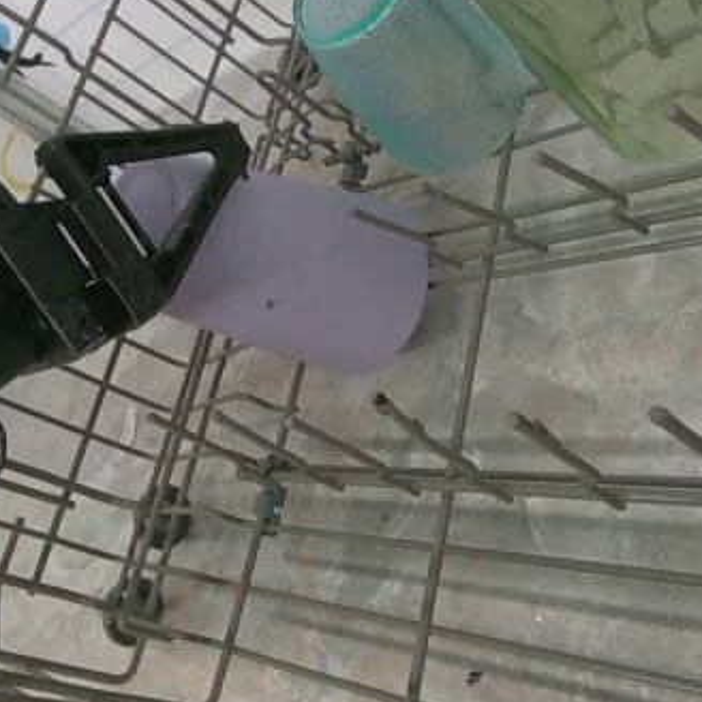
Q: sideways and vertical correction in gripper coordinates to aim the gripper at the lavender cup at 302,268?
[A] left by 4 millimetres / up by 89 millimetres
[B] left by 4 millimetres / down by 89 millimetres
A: [B]
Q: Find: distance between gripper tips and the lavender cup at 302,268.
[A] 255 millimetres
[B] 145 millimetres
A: [A]
